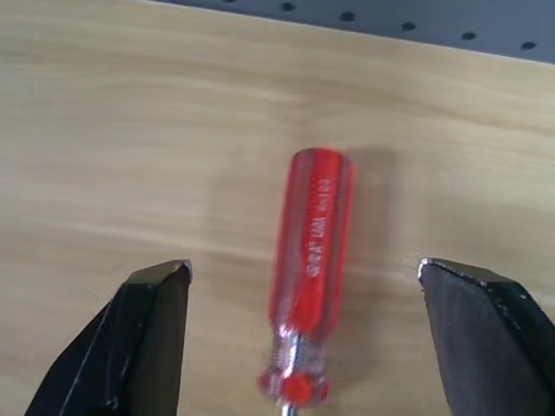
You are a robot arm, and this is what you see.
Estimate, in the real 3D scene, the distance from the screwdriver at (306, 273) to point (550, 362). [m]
0.100 m
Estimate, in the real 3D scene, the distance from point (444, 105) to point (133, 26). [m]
0.134 m
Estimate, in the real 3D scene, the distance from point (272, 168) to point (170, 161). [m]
0.040 m
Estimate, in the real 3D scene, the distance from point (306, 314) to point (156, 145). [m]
0.089 m
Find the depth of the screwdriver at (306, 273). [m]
0.161 m
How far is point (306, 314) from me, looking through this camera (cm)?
15.8 cm
